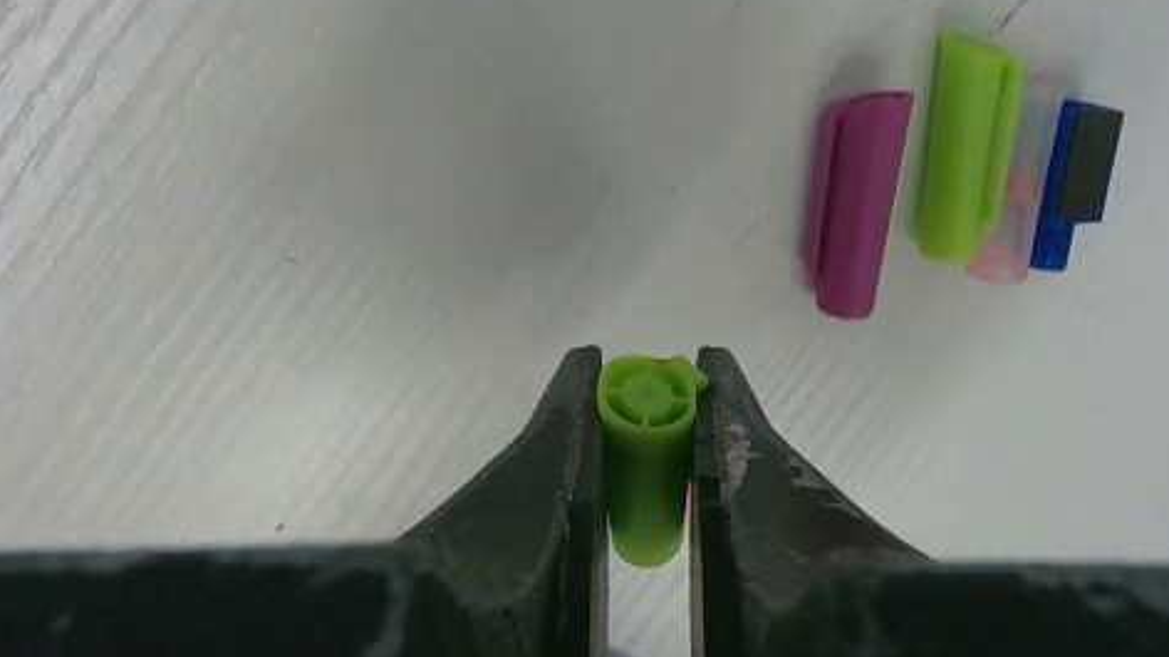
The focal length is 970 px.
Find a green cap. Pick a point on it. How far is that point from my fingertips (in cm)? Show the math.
Where the fingertips would meet: pixel (650, 368), depth ≈ 14.9 cm
Green cap: pixel (642, 392), depth ≈ 12.4 cm
Forward = object depth - fingertip depth = 12.4 - 14.9 = -2.5 cm
Right of the fingertips ≈ -0.1 cm
Down from the fingertips ≈ 0.0 cm
Total distance = sqrt(forward^2 + right^2 + down^2) = sqrt((-2.5)^2 + (-0.1)^2 + 0.0^2) = 2.5 cm
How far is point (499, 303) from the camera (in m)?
0.162
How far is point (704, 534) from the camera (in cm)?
8.4
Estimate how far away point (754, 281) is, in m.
0.177
